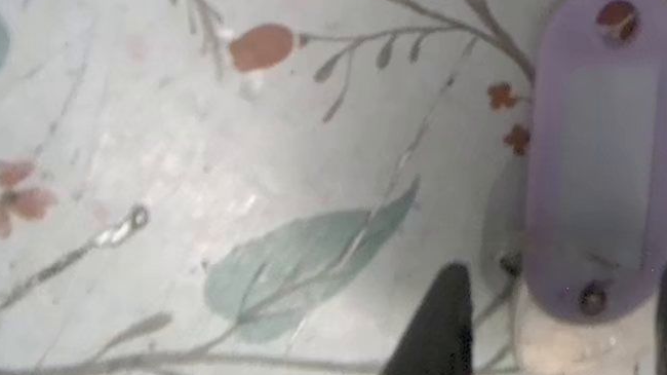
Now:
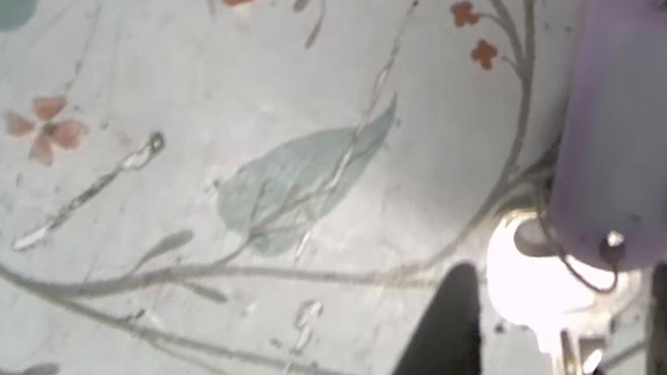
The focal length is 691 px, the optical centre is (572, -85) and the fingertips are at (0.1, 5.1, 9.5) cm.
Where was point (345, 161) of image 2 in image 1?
[354, 244]
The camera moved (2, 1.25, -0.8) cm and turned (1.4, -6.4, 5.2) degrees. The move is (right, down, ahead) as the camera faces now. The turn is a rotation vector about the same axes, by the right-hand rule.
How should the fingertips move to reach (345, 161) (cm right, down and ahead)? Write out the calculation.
In image 1: (354, 244)
Lens distortion: small
With the camera's turn undone = (354, 244) rotated by (-1.4, 6.4, -5.2) degrees = (465, 271)
Disparity in x = 465 - 345 = 120 px
Pixels from centre = 465 - 572 = -107 px
Depth = (focal length × move right - pixels from centre × move ahead) / disparity = (691 × 2 - (-107) × (-0.8)) / 120 = (1382 - 85.6) / 120 = 1296.4 / 120 = 10.8 cm
Right of the camera ≈ -3.5 cm
Down from the camera ≈ 3.6 cm
Offset = (right, down, depth) - fingertips = (-3.5, 3.6, 10.8) - (0.1, 5.1, 9.5) = (-3.6, -1.5, 1.3) cm
Between the fingers? no
